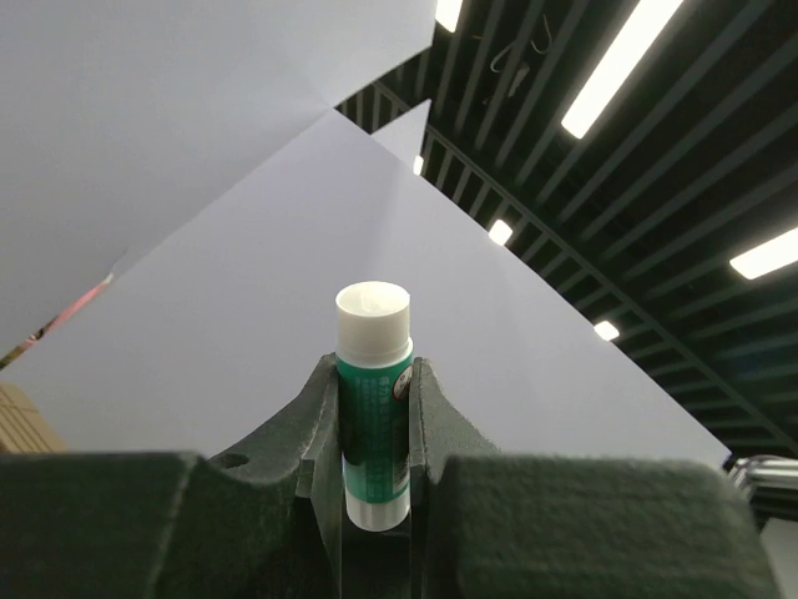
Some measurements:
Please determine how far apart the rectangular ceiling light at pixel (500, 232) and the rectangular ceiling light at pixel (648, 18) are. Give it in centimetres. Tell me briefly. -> Around 170.7 centimetres.
